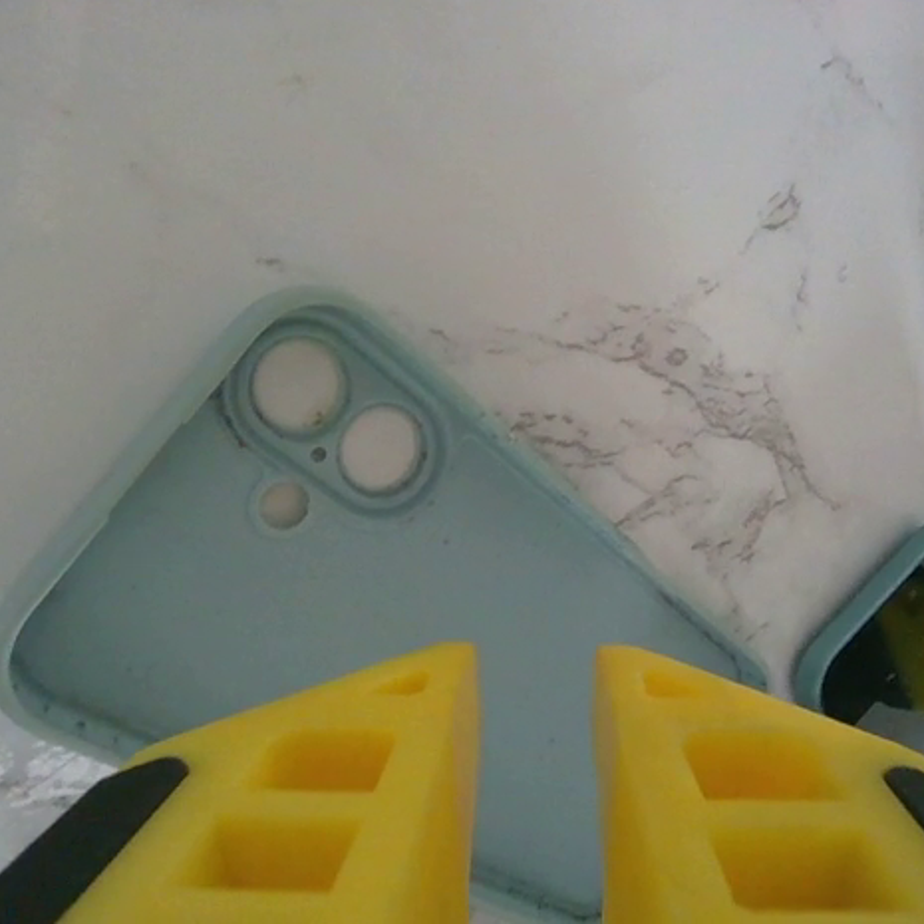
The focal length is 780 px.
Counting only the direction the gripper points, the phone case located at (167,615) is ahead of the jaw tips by 0.019 m.
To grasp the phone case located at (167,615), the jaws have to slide left.
